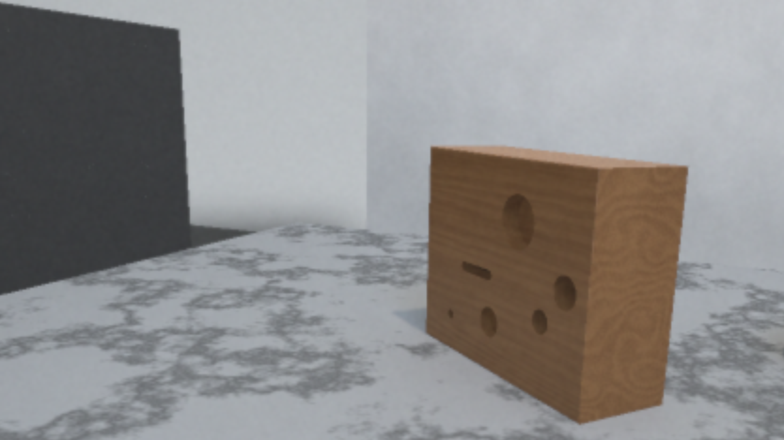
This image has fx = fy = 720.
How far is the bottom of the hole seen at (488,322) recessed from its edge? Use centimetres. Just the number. 0.6
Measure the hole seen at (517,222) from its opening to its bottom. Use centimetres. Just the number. 1.0
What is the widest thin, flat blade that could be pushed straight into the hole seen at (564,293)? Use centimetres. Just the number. 1.5
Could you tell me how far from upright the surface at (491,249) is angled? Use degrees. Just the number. 0
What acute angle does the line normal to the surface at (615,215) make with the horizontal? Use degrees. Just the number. 0
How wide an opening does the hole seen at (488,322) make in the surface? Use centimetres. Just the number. 1.5
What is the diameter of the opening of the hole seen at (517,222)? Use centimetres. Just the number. 2.6
